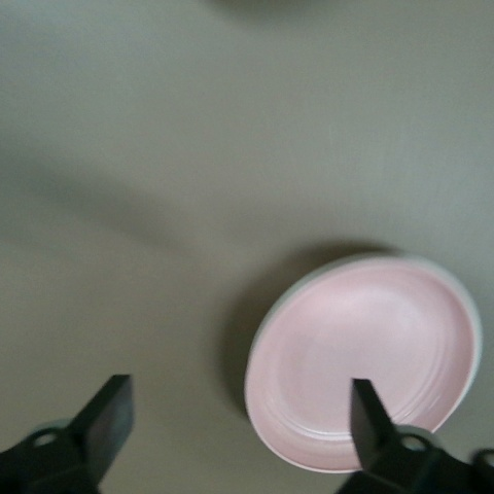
Would you say the pale pink plate at <366, 361> is less than 10 inches from the gripper's fingertips?
yes

